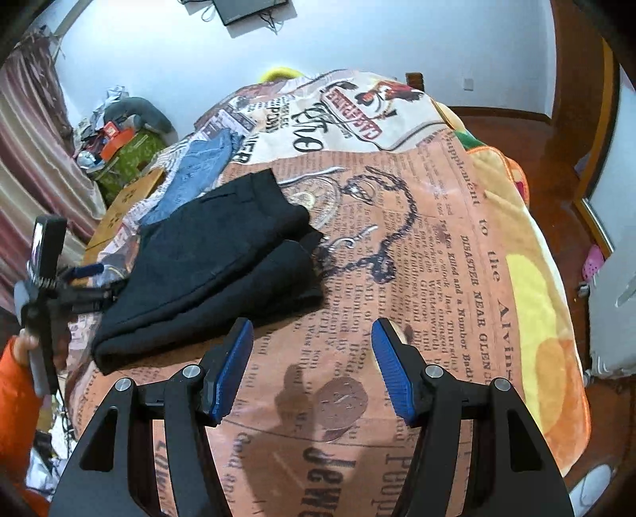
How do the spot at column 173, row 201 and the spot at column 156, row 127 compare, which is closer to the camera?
the spot at column 173, row 201

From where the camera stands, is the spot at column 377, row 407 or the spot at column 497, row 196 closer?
the spot at column 377, row 407

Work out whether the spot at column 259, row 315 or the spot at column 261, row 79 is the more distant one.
the spot at column 261, row 79

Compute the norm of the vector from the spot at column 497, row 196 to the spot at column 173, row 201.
62.9 cm

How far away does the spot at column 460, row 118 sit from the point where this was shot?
128.0 cm

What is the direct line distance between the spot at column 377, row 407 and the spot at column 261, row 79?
168.2 cm

